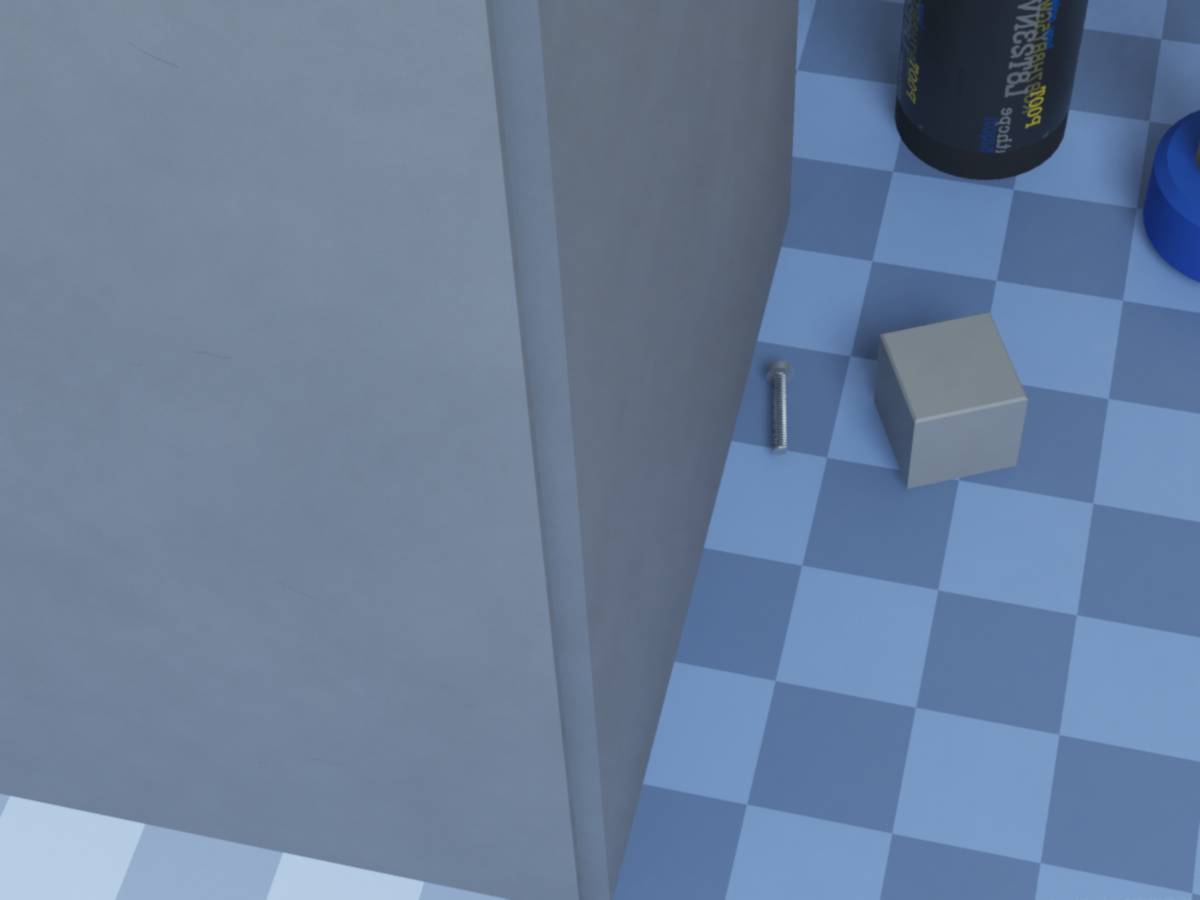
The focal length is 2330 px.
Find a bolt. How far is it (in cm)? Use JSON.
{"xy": [779, 381], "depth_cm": 82.3}
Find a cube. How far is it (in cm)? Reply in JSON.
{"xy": [949, 399], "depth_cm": 77.6}
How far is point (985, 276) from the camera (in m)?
0.86
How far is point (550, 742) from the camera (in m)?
0.63
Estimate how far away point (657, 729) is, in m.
0.75
